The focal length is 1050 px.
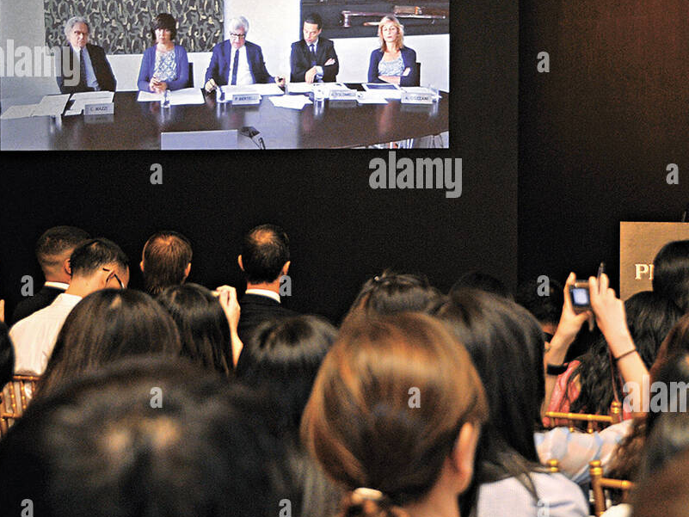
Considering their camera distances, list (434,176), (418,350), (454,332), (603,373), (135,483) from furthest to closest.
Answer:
(434,176) → (603,373) → (454,332) → (418,350) → (135,483)

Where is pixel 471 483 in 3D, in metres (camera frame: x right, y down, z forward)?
(0.20, 0.35, 1.66)

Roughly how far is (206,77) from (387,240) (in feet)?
5.10

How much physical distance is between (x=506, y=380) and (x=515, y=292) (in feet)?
14.8

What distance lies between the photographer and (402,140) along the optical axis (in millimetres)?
6509

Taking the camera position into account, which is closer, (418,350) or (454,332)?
(418,350)

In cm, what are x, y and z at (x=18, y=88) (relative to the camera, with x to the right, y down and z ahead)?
(-212, -111, 698)

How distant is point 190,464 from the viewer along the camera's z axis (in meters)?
0.75

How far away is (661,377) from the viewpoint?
184 cm

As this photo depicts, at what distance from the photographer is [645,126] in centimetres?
664

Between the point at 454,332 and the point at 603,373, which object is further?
the point at 603,373

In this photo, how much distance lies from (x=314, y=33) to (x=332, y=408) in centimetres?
545

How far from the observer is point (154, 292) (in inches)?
183

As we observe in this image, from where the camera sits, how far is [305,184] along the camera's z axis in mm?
6659

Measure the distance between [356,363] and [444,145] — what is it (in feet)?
16.8

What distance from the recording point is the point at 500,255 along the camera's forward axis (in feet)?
21.2

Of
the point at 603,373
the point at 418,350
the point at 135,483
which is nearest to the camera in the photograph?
the point at 135,483

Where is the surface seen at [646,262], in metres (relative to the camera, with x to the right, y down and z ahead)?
(1.67, 0.03, 5.76)

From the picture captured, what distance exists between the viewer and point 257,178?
22.0 ft

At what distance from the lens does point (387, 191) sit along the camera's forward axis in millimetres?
6579

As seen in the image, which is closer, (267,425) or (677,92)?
(267,425)

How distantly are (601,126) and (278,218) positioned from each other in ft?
7.14

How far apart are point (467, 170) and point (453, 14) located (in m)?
0.97
